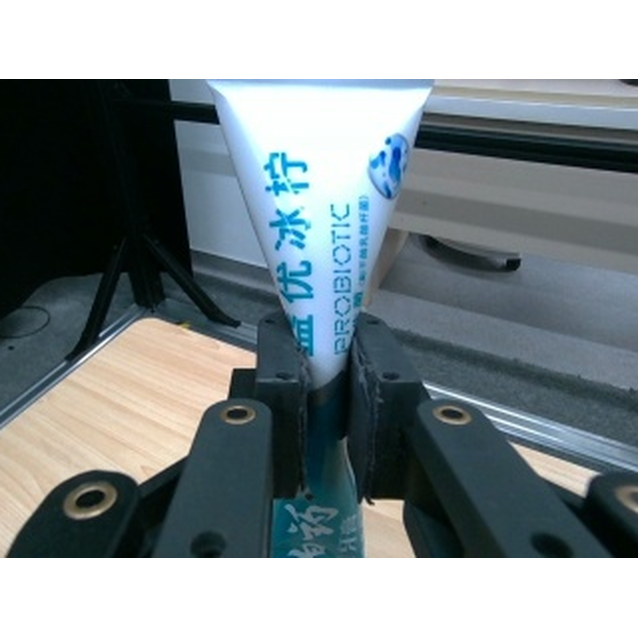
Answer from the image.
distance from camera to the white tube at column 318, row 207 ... 7.6 centimeters
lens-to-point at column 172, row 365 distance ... 49.3 centimeters
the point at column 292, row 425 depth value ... 7.8 centimeters
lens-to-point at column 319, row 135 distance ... 7.2 centimeters
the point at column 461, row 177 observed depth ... 123.1 centimeters
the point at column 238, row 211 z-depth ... 152.3 centimeters
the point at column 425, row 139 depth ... 90.6 centimeters
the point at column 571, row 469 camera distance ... 41.2 centimeters
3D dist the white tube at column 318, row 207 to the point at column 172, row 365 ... 45.7 centimeters
